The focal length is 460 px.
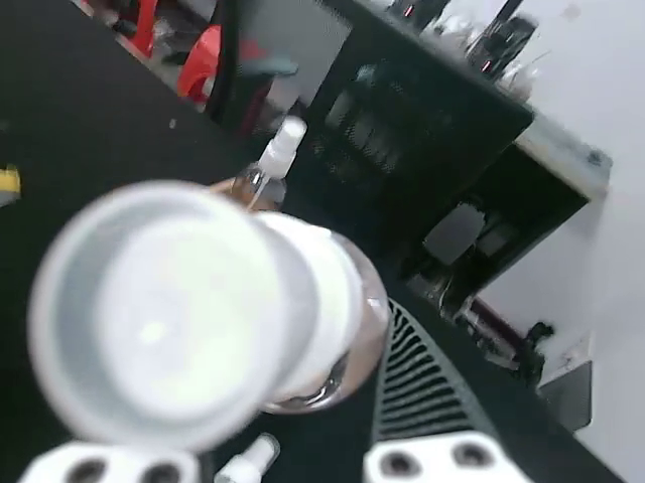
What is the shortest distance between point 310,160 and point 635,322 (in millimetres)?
928

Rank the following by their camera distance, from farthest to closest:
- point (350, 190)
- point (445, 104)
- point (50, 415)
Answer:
point (350, 190)
point (445, 104)
point (50, 415)

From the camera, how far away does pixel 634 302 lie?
1.167 metres

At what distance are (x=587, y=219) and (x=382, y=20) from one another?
3.502 ft

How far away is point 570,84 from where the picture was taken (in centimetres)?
128.7

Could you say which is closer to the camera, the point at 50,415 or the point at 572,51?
the point at 50,415

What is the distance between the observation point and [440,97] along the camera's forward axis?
56.1 cm

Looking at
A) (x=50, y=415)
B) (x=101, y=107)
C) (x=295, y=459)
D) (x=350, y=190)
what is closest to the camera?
(x=50, y=415)

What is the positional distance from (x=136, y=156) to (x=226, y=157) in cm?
9.3

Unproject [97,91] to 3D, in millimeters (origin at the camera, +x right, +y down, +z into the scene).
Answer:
(-218, -144, 455)

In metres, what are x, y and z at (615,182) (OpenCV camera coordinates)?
(0.829, -0.150, 1.278)

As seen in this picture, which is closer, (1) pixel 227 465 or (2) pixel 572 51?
(1) pixel 227 465

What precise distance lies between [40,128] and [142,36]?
1.215 metres

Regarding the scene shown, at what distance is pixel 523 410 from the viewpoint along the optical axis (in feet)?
1.410

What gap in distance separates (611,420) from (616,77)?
88.4 centimetres

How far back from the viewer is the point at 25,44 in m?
0.451

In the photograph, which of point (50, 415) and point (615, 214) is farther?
point (615, 214)

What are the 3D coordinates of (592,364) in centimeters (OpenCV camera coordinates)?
(67.6, 31.6, 112.9)

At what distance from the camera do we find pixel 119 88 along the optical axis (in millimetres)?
474

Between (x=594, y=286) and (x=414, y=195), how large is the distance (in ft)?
3.133

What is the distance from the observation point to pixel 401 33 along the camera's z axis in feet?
1.819

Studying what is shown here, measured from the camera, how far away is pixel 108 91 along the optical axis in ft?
1.517

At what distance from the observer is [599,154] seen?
1.296 m
